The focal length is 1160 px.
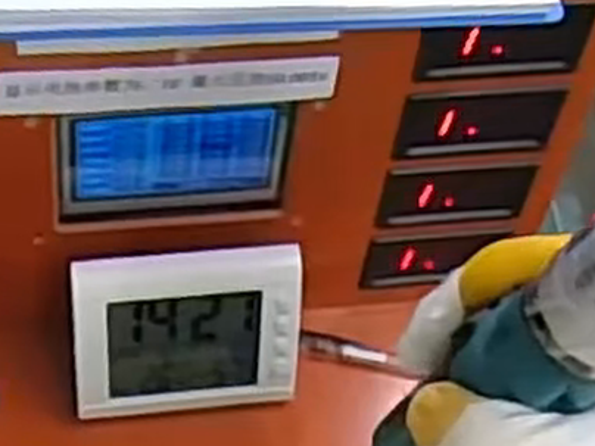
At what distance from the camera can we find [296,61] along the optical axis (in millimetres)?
513

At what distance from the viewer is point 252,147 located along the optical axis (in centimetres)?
55.5

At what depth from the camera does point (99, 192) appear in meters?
0.553

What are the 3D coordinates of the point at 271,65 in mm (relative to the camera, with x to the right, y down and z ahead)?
(-12, -70, 512)

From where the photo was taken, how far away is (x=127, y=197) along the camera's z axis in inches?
22.17

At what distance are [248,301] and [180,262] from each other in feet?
0.129

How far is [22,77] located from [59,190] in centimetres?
8.3

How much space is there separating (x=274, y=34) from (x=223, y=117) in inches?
2.35

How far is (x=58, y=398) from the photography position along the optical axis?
0.587m

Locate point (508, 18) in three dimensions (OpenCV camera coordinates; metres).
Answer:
(0.086, -0.085, 0.487)

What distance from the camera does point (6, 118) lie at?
499 millimetres

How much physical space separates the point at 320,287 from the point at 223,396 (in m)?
0.079

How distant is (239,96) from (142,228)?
3.77 inches

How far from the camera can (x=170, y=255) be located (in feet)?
1.839

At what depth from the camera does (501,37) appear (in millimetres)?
524

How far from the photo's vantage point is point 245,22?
1.564ft

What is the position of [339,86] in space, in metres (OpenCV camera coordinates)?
(0.018, -0.062, 0.529)
